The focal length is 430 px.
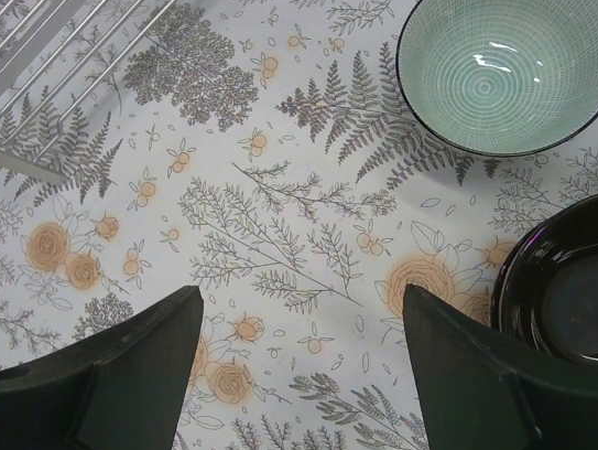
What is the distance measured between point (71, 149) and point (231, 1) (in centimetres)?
17.6

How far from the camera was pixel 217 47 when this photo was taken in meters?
0.34

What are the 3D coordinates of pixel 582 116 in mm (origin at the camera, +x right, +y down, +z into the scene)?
(144, -55, 217)

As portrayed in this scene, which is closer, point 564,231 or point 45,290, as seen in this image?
point 564,231

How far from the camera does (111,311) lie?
32.3cm

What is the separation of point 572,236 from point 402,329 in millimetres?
112

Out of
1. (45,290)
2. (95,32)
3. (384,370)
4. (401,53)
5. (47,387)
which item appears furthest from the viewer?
(95,32)

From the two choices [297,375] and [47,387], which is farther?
[297,375]

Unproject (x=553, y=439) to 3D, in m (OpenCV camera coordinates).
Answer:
(0.035, 0.029, 0.057)

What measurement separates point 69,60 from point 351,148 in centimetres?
25.8

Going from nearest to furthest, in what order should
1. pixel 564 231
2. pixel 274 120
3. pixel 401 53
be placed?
1. pixel 564 231
2. pixel 401 53
3. pixel 274 120

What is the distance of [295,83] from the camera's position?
31.7cm

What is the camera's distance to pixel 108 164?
0.34 metres

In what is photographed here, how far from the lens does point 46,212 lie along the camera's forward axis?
35.2 centimetres

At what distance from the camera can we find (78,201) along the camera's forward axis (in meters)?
0.35

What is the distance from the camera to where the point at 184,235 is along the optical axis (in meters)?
0.32

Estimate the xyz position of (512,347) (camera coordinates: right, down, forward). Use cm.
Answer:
(4.4, 2.5, 8.8)

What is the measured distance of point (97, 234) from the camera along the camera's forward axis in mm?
337

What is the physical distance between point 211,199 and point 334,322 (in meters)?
0.12

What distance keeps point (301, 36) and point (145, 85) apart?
12.9 cm

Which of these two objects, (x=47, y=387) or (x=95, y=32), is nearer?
(x=47, y=387)

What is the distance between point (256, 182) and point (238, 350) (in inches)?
4.63

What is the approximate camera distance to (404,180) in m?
0.29
